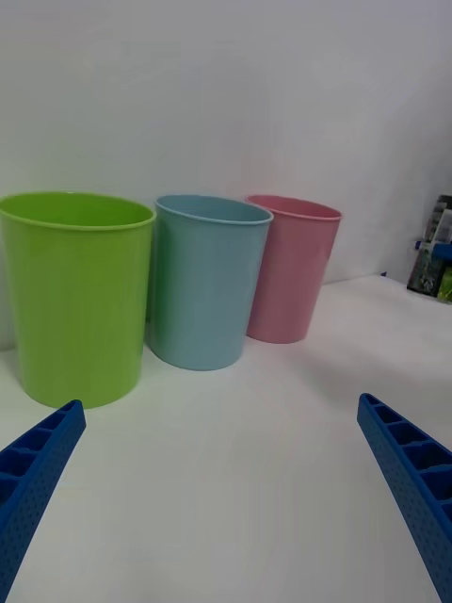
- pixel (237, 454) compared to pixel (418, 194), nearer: Pixel (237, 454).
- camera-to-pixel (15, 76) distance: 41 cm.
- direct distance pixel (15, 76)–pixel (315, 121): 50 cm.
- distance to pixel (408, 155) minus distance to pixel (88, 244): 57 cm.
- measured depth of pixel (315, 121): 70 cm.
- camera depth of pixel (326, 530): 33 cm.
